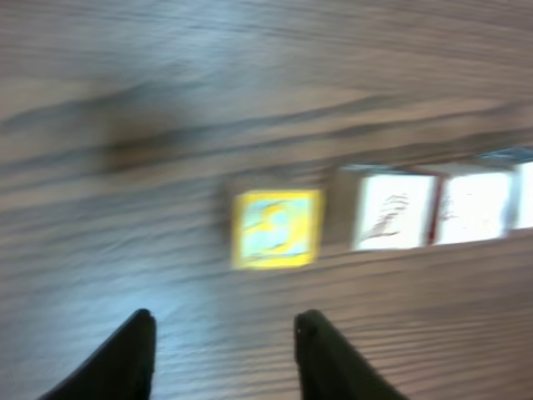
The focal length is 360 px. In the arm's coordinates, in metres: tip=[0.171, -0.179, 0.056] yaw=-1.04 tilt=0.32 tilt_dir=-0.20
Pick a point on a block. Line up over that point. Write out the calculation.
Block: at (382, 195)
Spot straight below the gripper: (188, 244)
Offset right in the picture ~ 0.071 m
Offset up in the picture ~ 0.027 m
Picture right, in the arm's axes = (cos(yaw), sin(yaw)) = (cos(-1.04), sin(-1.04)) = (0.506, -0.862)
Picture up, in the arm's axes = (-sin(yaw), cos(yaw)) = (0.862, 0.506)
Move = offset right * picture right + offset up * picture up = 0.071 * (0.506, -0.862) + 0.027 * (0.862, 0.506) = (0.059, -0.048) m
New position = tip + move = (0.171, -0.179) + (0.059, -0.048) = (0.230, -0.227) m
Distance to move = sqrt(0.059**2 + (-0.048)**2) = 0.076 m
Lined up already (within 0.02 m)? 0.076 >= 0.02, so no
